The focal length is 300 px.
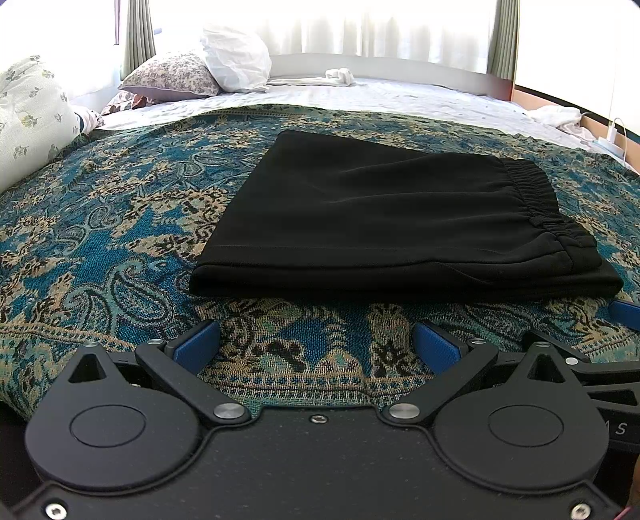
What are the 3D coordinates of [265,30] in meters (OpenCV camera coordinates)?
(-0.303, -1.275, 1.356)

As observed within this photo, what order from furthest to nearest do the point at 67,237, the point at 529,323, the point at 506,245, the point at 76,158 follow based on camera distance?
the point at 76,158
the point at 67,237
the point at 506,245
the point at 529,323

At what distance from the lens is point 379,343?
5.55 inches

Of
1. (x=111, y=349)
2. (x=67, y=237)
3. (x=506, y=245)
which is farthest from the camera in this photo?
(x=67, y=237)

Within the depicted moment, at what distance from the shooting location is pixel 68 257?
18.7cm

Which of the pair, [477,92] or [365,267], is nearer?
[365,267]

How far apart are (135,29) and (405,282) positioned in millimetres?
1958

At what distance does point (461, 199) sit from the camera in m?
0.23

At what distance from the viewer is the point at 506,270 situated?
154 mm

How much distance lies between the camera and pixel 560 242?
17.4 cm

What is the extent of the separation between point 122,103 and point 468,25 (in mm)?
2007

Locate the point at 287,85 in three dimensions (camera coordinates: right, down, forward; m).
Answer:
(-0.130, -0.703, 1.123)

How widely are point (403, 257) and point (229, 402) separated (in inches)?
4.82

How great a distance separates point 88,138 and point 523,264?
0.86 meters

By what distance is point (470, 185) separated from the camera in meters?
0.26

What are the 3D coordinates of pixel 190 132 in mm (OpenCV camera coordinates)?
(-242, -226, 496)

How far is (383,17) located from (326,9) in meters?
0.33

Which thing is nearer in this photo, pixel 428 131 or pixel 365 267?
pixel 365 267

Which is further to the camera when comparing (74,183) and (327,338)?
(74,183)

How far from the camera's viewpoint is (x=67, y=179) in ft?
1.13

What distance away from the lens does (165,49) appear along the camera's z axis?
132.8 centimetres

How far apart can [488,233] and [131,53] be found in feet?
6.32

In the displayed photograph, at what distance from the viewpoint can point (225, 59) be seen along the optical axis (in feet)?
2.92
